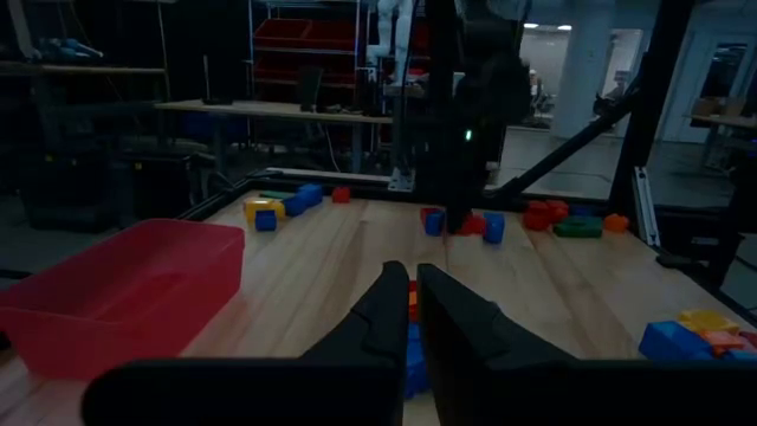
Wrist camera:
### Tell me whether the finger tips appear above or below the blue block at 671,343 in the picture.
Above.

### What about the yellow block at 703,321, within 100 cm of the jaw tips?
Yes.

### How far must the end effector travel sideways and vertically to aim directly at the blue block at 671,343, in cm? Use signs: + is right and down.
24.9, 16.8

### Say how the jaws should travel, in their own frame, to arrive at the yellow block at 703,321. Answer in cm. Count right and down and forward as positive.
31.0, 17.1, 22.4

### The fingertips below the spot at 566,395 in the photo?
No.

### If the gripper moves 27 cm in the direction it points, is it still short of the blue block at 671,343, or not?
No.

